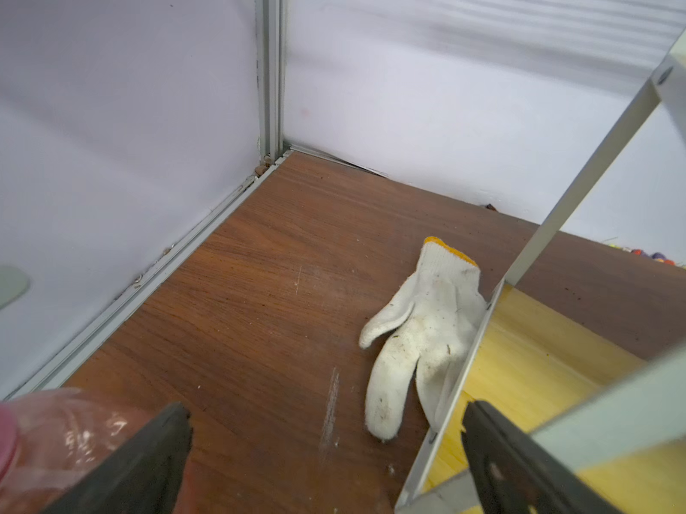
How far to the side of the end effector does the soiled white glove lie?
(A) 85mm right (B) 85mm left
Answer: A
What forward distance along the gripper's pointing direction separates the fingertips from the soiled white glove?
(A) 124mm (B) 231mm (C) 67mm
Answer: A
